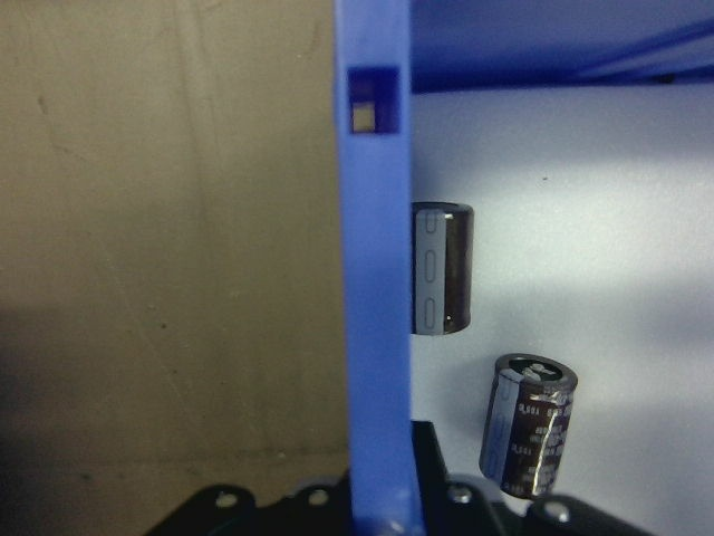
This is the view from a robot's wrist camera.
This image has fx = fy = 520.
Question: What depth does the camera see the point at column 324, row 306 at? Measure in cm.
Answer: Roughly 25.8 centimetres

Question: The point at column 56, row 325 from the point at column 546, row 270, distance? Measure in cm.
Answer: Roughly 23.7 centimetres

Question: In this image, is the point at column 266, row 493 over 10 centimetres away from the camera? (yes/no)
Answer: Yes

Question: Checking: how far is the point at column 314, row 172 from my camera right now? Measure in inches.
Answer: Roughly 9.5 inches

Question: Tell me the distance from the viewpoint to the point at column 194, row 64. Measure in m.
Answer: Roughly 0.231 metres

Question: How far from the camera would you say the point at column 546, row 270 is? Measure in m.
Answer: Roughly 0.207 metres

